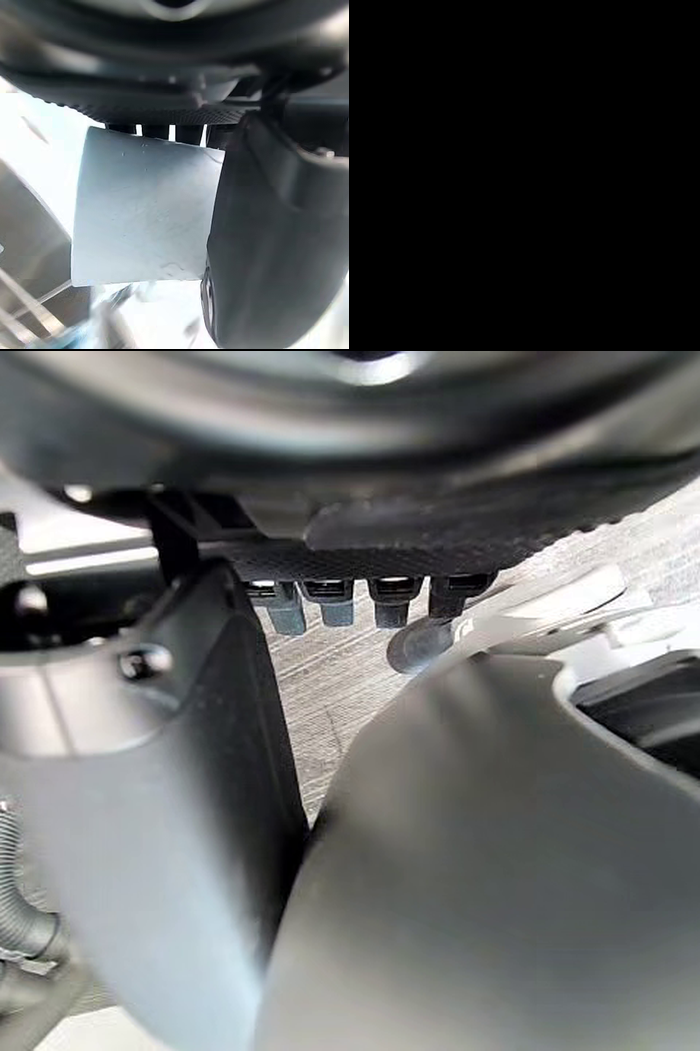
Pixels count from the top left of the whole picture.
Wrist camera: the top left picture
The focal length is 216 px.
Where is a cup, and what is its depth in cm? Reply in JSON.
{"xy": [143, 211], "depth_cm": 8.3}
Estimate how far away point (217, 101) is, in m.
0.057
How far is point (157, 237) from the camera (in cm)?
8.4
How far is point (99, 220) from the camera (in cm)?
8.1
